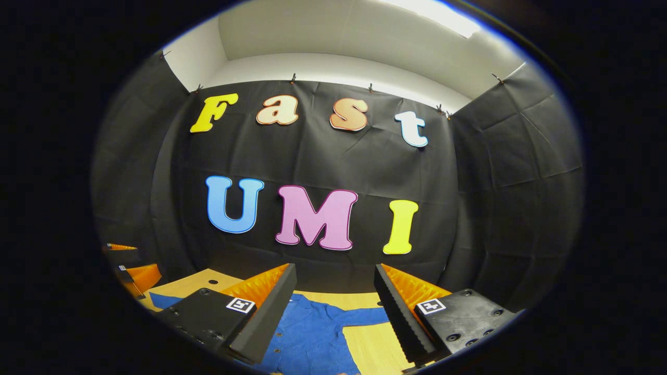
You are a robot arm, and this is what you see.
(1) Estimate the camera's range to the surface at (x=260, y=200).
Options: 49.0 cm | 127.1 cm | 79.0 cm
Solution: 79.0 cm
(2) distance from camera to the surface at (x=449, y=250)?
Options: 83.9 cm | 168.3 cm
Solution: 83.9 cm
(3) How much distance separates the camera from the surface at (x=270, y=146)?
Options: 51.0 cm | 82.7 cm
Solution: 82.7 cm
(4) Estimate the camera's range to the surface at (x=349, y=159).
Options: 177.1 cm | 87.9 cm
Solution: 87.9 cm
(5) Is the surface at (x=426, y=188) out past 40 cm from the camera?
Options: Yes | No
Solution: Yes
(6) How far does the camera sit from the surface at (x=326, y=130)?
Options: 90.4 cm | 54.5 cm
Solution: 90.4 cm
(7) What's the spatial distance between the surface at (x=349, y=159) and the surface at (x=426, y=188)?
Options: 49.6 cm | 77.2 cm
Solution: 49.6 cm
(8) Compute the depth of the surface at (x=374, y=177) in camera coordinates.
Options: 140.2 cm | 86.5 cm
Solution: 86.5 cm
